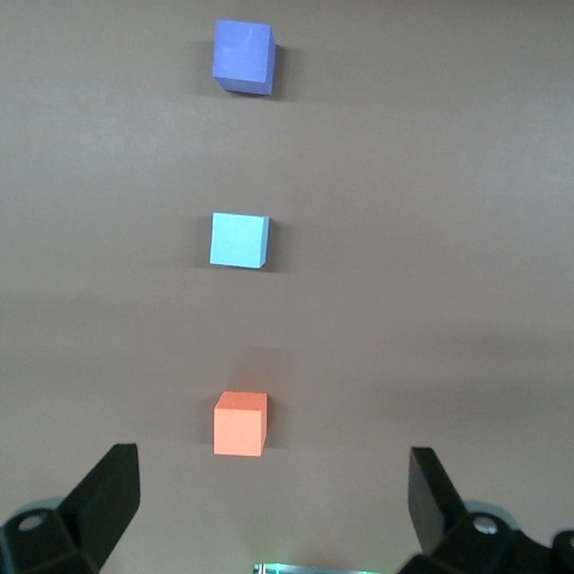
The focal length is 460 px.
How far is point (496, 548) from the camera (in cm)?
9.7
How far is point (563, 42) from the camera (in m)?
0.554
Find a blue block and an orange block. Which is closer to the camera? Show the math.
Blue block: at (243, 50), depth ≈ 50.8 cm
Orange block: at (240, 411), depth ≈ 58.6 cm
Depths: 50.8 < 58.6
Closer to the camera: blue block
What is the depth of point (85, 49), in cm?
56.6
